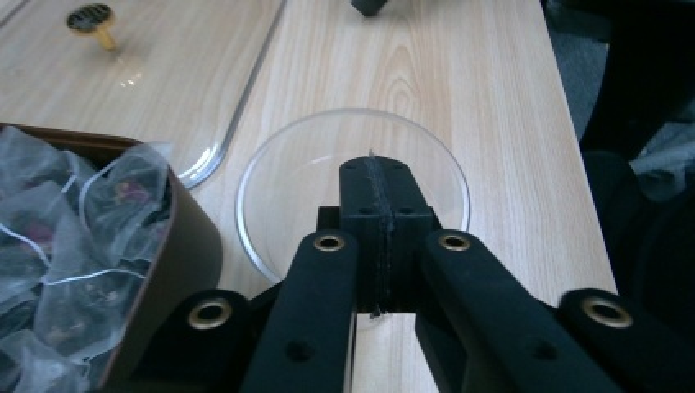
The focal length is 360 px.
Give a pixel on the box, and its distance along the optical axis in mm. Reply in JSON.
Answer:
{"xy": [192, 246], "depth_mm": 160}

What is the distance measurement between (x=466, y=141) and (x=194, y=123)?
190mm

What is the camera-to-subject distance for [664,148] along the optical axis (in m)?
0.32

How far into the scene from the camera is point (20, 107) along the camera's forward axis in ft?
0.87

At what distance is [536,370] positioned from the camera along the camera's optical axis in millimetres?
47

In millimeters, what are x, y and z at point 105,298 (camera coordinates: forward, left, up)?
(124, 85, -36)

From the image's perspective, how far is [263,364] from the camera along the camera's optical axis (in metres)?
0.05

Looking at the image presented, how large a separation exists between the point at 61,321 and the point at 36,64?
26.8cm

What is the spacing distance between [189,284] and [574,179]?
228mm

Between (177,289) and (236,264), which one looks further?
(236,264)

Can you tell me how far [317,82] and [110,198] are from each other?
6.61 inches

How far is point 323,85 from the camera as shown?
268mm

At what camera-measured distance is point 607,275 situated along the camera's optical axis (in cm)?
19.1

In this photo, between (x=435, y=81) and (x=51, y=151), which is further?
(x=435, y=81)

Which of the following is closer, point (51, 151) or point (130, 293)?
point (130, 293)

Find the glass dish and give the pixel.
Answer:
(279, 176)

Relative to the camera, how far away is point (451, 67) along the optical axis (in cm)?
27.3

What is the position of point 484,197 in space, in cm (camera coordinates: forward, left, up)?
(21.7, -8.3, 0.0)

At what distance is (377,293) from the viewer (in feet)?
0.30
